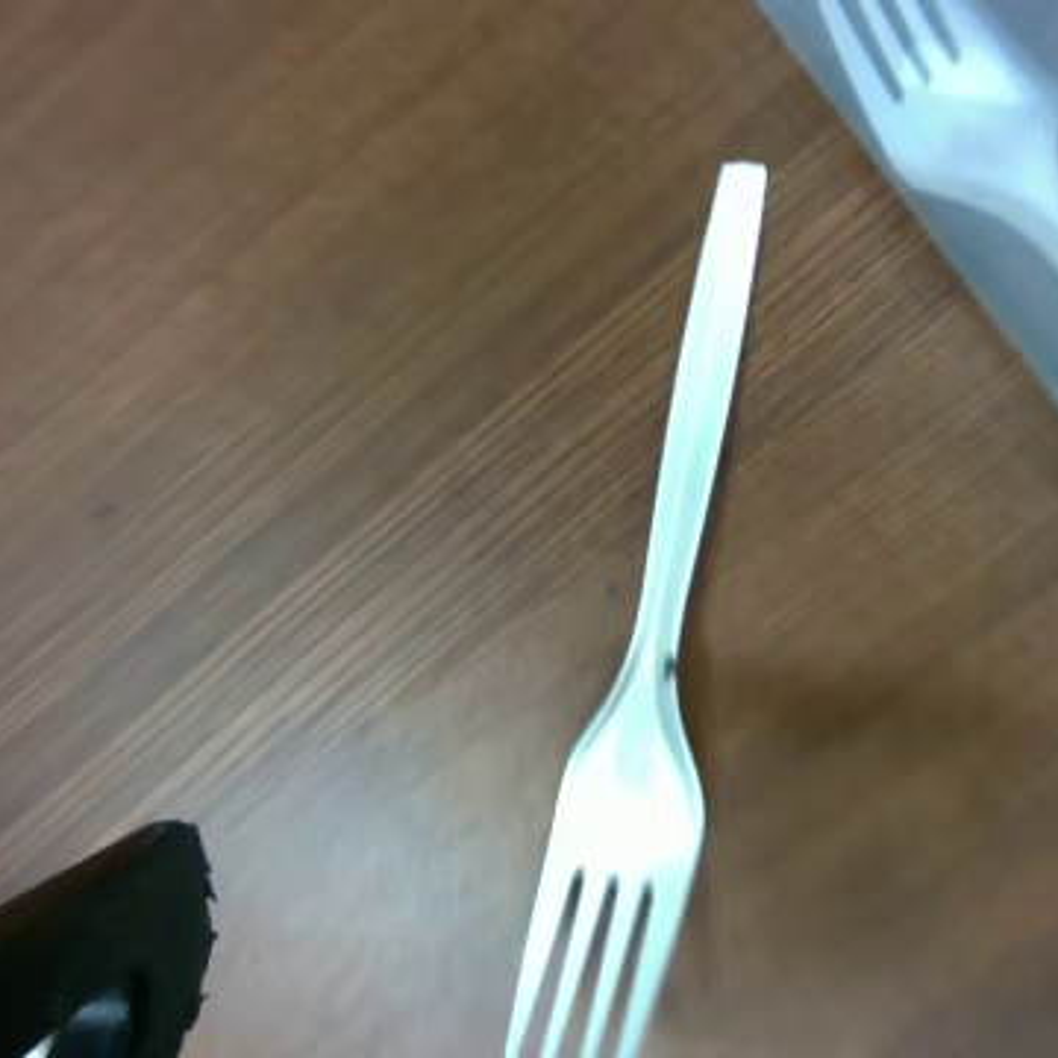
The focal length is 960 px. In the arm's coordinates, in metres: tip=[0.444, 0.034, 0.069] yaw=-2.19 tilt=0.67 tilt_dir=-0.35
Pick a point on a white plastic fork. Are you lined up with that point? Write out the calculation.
White plastic fork: pixel (656, 677)
Going straight down, the gripper lands at: (731, 798)
Offset right in the image ~ -0.014 m
Offset up in the image ~ 0.021 m
Image right, in the arm's axes = (cos(yaw), sin(yaw)) = (cos(-2.19), sin(-2.19)) = (-0.580, -0.814)
Image up, in the arm's axes = (-sin(yaw), cos(yaw)) = (0.814, -0.580)
Move = offset right * image right + offset up * image up = -0.014 * (-0.580, -0.814) + 0.021 * (0.814, -0.580) = (0.025, -0.001) m
Goal = tip + move = (0.444, 0.034) + (0.025, -0.001) = (0.469, 0.033) m
Distance to move = sqrt(0.025**2 + (-0.001)**2) = 0.025 m
Lined up (within 0.02 m)? 0.025 >= 0.02, so no
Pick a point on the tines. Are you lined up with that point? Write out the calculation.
Tines: pixel (633, 953)
Going straight down, the gripper lands at: (731, 798)
Offset right in the image ~ -0.017 m
Offset up in the image ~ -0.028 m
Image right, in the arm's axes = (cos(yaw), sin(yaw)) = (cos(-2.19), sin(-2.19)) = (-0.580, -0.814)
Image up, in the arm's axes = (-sin(yaw), cos(yaw)) = (0.814, -0.580)
Move = offset right * image right + offset up * image up = -0.017 * (-0.580, -0.814) + (-0.028) * (0.814, -0.580) = (-0.013, 0.030) m
Goal = tip + move = (0.444, 0.034) + (-0.013, 0.030) = (0.431, 0.064) m
Distance to move = sqrt((-0.013)**2 + 0.030**2) = 0.033 m
Lined up (within 0.02 m)? 0.033 >= 0.02, so no
